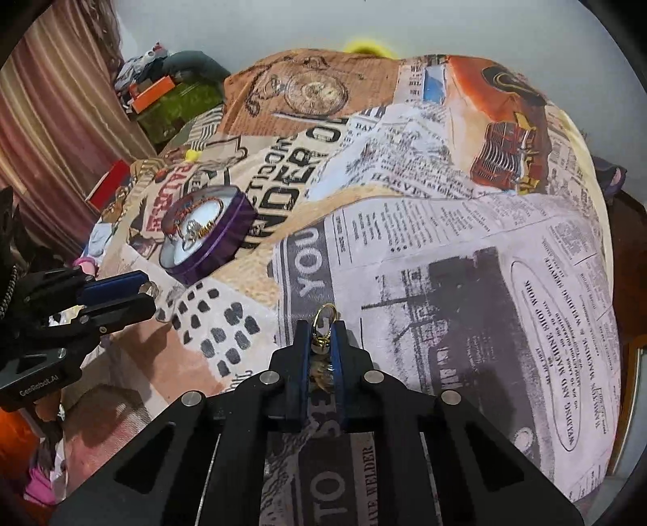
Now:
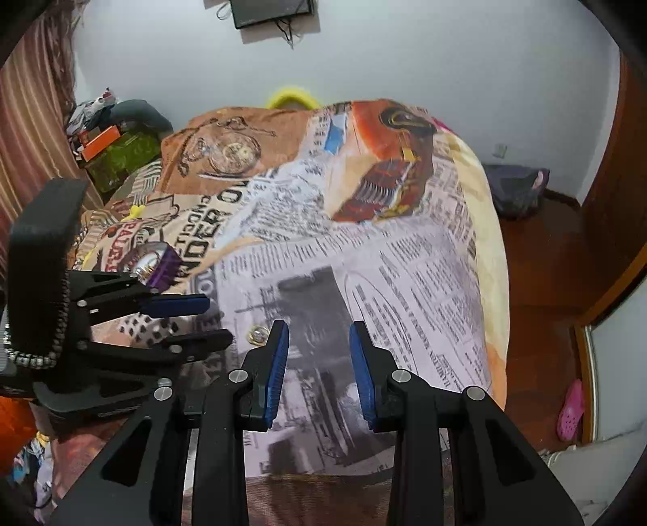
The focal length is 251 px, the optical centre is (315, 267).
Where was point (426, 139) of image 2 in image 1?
[538, 109]
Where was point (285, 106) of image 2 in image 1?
[360, 58]
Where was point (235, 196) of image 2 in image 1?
[332, 135]
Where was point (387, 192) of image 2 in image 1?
[513, 160]
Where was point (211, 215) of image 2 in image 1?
[299, 156]
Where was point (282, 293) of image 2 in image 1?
[434, 283]
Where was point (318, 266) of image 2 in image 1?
[480, 246]
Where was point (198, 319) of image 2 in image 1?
[297, 315]
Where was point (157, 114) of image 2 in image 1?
[215, 64]
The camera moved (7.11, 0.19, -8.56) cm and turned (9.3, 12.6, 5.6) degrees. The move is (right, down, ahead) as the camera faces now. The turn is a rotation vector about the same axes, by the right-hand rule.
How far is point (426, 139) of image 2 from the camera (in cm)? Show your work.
Same point in image 1: (538, 109)
Lens distortion: too large to triangulate
Depth by eye ~ 44.7 cm
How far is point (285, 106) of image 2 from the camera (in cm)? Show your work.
Same point in image 1: (360, 58)
Lens distortion: too large to triangulate
Depth by eye ~ 115.0 cm
